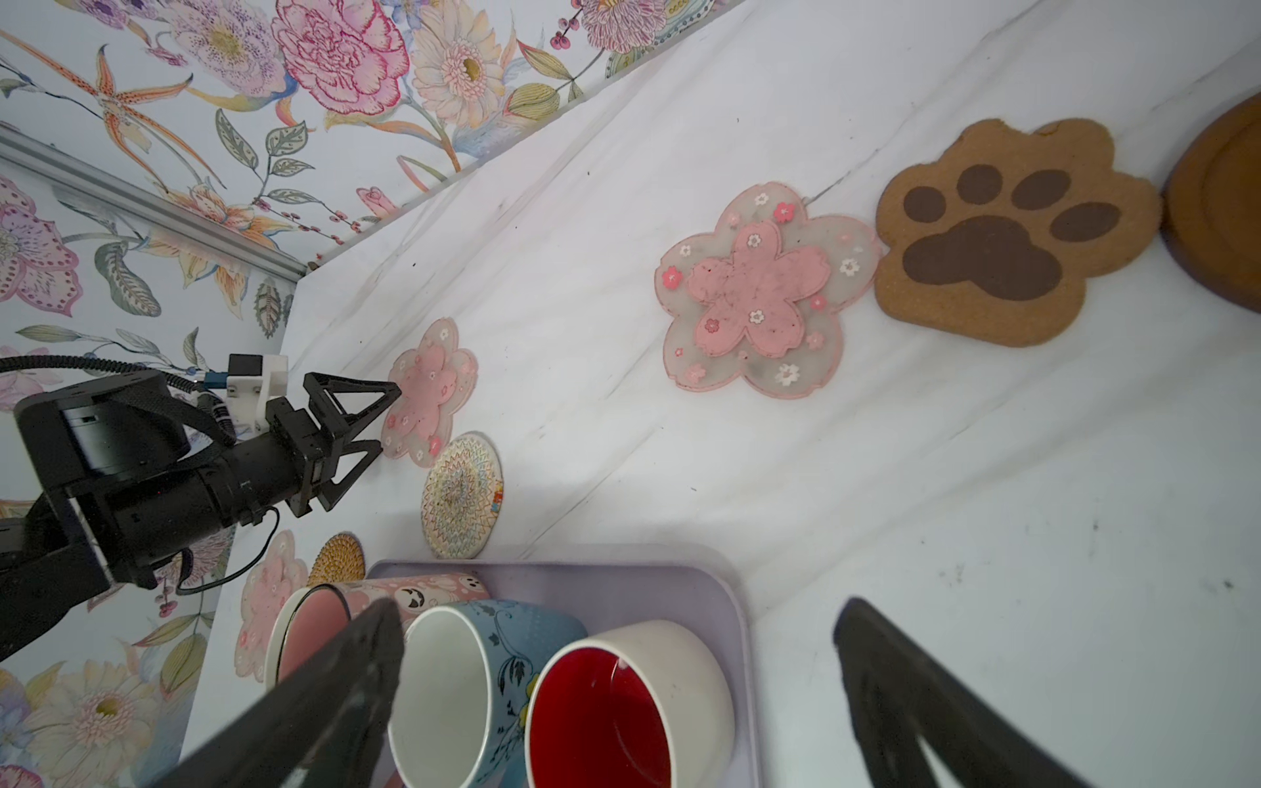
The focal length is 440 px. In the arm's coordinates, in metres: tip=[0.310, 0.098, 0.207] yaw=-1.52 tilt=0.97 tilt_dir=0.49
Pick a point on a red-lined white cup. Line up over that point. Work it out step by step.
Red-lined white cup: pixel (632, 715)
Spot straight below the gripper: (792, 582)
Error right in the picture ≈ -0.099 m
Error up in the picture ≈ -0.069 m
Picture right, in the arm's axes = (cos(yaw), sin(yaw)) = (cos(-1.52), sin(-1.52)) = (0.051, -0.999)
Picture up, in the arm's axes = (-sin(yaw), cos(yaw)) = (0.999, 0.051)
Move = error right * picture right + error up * picture up = -0.099 * (0.051, -0.999) + (-0.069) * (0.999, 0.051) = (-0.074, 0.095) m
Goal = tip + move = (0.310, 0.098) + (-0.074, 0.095) = (0.236, 0.193) m
Length of the move = sqrt((-0.074)^2 + 0.095^2) = 0.120 m
Already lined up (within 0.02 m)? 0.120 >= 0.02, so no
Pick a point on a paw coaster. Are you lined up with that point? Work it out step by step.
Paw coaster: pixel (1009, 220)
Spot straight below the gripper: (792, 582)
Error right in the picture ≈ 0.139 m
Error up in the picture ≈ 0.170 m
Picture right, in the arm's axes = (cos(yaw), sin(yaw)) = (cos(-1.52), sin(-1.52)) = (0.051, -0.999)
Picture up, in the arm's axes = (-sin(yaw), cos(yaw)) = (0.999, 0.051)
Move = error right * picture right + error up * picture up = 0.139 * (0.051, -0.999) + 0.170 * (0.999, 0.051) = (0.177, -0.130) m
Goal = tip + move = (0.310, 0.098) + (0.177, -0.130) = (0.487, -0.032) m
Length of the move = sqrt(0.177^2 + (-0.130)^2) = 0.220 m
Lined up (within 0.02 m)? 0.220 >= 0.02, so no
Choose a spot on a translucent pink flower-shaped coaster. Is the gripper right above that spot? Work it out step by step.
Translucent pink flower-shaped coaster: pixel (755, 283)
Spot straight below the gripper: (792, 582)
Error right in the picture ≈ 0.003 m
Error up in the picture ≈ 0.181 m
Picture right, in the arm's axes = (cos(yaw), sin(yaw)) = (cos(-1.52), sin(-1.52)) = (0.051, -0.999)
Picture up, in the arm's axes = (-sin(yaw), cos(yaw)) = (0.999, 0.051)
Move = error right * picture right + error up * picture up = 0.003 * (0.051, -0.999) + 0.181 * (0.999, 0.051) = (0.181, 0.006) m
Goal = tip + move = (0.310, 0.098) + (0.181, 0.006) = (0.491, 0.104) m
Length of the move = sqrt(0.181^2 + 0.006^2) = 0.181 m
Lined up (within 0.02 m)? 0.181 >= 0.02, so no
